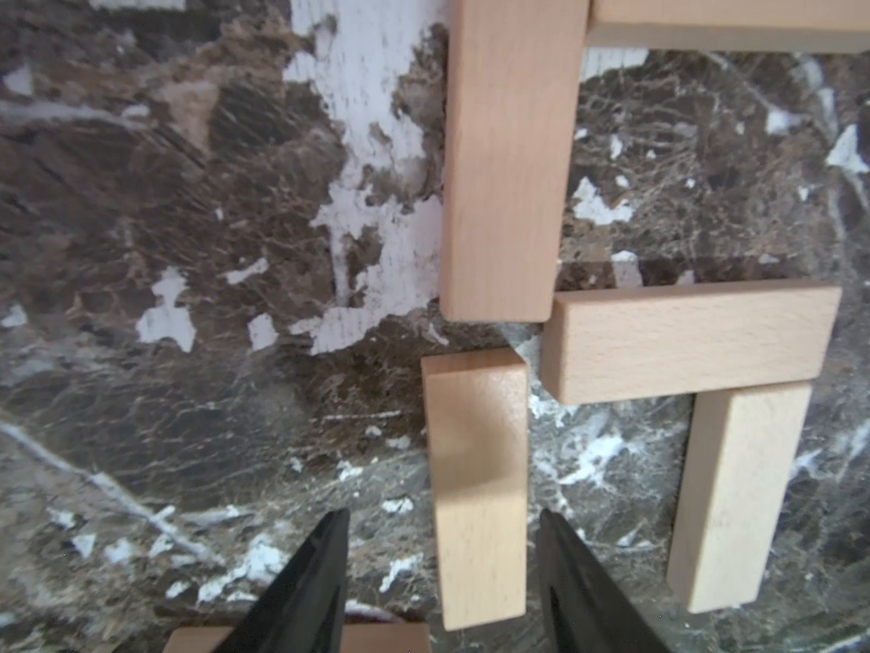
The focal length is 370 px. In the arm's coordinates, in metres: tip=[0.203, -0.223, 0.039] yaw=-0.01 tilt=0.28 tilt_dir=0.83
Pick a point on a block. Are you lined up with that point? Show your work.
Block: at (474, 386)
Spot straight below the gripper: (435, 496)
Error right in the picture ≈ 0.011 m
Error up in the picture ≈ 0.032 m
Picture right, in the arm's axes = (cos(yaw), sin(yaw)) = (cos(-0.01), sin(-0.01)) = (1.000, -0.010)
Picture up, in the arm's axes = (-sin(yaw), cos(yaw)) = (0.010, 1.000)
Move = error right × picture right + error up × picture up = 0.011 × (1.000, -0.010) + 0.032 × (0.010, 1.000) = (0.011, 0.032) m
Goal = tip + move = (0.203, -0.223) + (0.011, 0.032) = (0.214, -0.191) m
Distance to move = √(0.011² + 0.032²) = 0.034 m
Lined up (within 0.02 m)? 0.034 ≥ 0.02, so no
